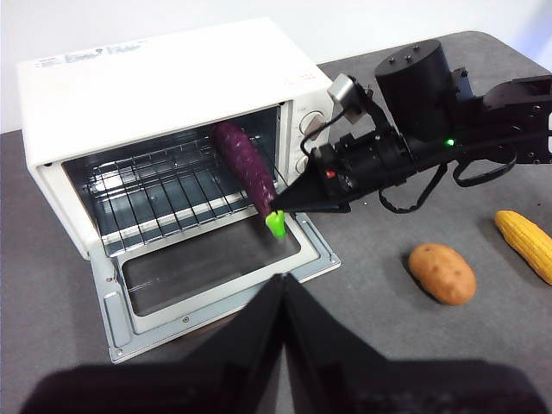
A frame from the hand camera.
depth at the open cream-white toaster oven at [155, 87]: 18.8 inches.
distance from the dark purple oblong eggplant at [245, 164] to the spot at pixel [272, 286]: 15.8 inches.
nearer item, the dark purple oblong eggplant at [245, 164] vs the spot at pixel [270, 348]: The spot at pixel [270, 348].
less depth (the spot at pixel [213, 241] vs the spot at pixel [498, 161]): The spot at pixel [498, 161].
